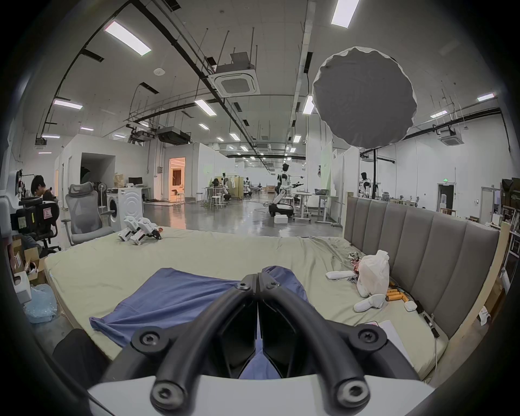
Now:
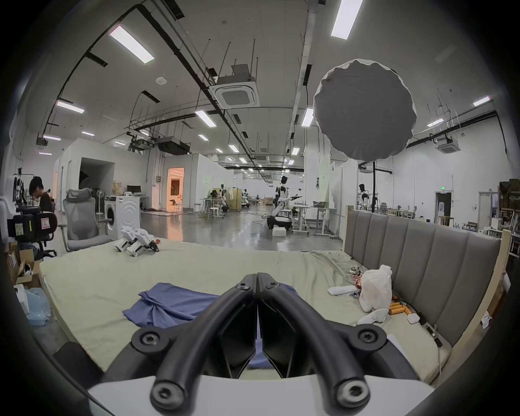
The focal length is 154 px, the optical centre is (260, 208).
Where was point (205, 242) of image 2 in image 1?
[207, 229]
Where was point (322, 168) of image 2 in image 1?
[324, 156]
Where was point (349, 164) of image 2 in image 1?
[351, 152]
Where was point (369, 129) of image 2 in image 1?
[369, 116]
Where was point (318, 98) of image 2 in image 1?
[317, 85]
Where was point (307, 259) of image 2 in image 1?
[307, 244]
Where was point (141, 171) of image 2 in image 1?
[142, 163]
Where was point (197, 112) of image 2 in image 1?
[197, 101]
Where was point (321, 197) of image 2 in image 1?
[323, 185]
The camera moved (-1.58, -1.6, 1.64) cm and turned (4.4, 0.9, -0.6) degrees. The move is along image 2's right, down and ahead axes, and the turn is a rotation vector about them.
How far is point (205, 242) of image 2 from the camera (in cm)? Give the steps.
Match in image 1: (207, 229)
Lens distortion: small
Corrected for the turn = (207, 229) rotated by (-4.4, -0.9, 0.6) degrees = (203, 241)
Parallax in x = 203 - 205 = -2 px, too small to triangulate
Depth by eye ≈ 296.2 cm
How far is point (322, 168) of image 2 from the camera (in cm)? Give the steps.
Match in image 1: (324, 156)
Lens distortion: too large to triangulate
Depth by eye ≈ 429.9 cm
